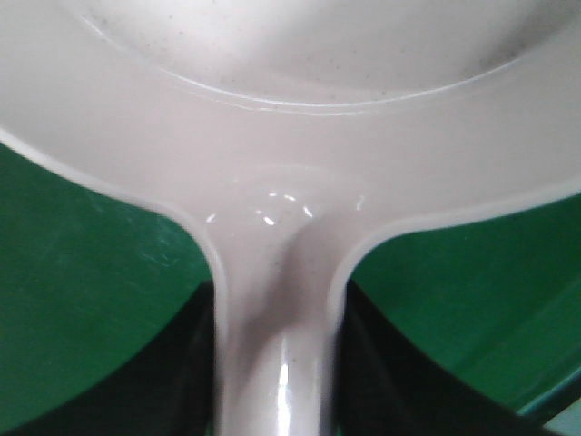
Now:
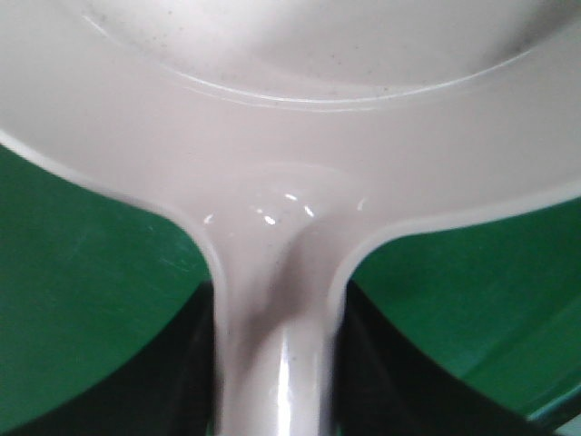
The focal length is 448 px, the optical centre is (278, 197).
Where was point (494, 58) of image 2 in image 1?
[486, 62]
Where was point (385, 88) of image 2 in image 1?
[383, 90]
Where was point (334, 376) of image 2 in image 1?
on the gripper
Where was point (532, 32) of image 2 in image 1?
[522, 38]
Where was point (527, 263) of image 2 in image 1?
[514, 261]
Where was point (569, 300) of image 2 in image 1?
[553, 296]
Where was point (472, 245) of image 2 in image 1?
[462, 243]
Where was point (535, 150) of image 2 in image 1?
[529, 144]
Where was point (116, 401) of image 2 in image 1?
on the gripper
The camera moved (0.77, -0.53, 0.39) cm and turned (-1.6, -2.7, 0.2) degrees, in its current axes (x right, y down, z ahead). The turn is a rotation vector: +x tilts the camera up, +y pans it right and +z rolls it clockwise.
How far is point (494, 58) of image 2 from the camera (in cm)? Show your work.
In image 1: (486, 62)
Lens distortion: small
Corrected for the turn = (486, 62) rotated by (1.6, 2.7, -0.2) degrees = (514, 44)
Parallax in x = 514 - 494 = 20 px
Pixels from centre = 514 - 278 = 236 px
Depth = (focal length * move right - pixels from centre * move ahead) / parallax = (448 * 0.77 - 236 * 0.39) / 20 = (344.96 - 92.04) / 20 = 252.92 / 20 = 12.6 cm
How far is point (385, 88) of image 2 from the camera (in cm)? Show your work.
In image 1: (383, 90)
Lens distortion: small
Corrected for the turn = (383, 90) rotated by (1.6, 2.7, -0.2) degrees = (406, 75)
Parallax in x = 406 - 385 = 21 px
Pixels from centre = 406 - 278 = 128 px
Depth = (focal length * move right - pixels from centre * move ahead) / parallax = (448 * 0.77 - 128 * 0.39) / 21 = (344.96 - 49.92) / 21 = 295.04 / 21 = 14.0 cm
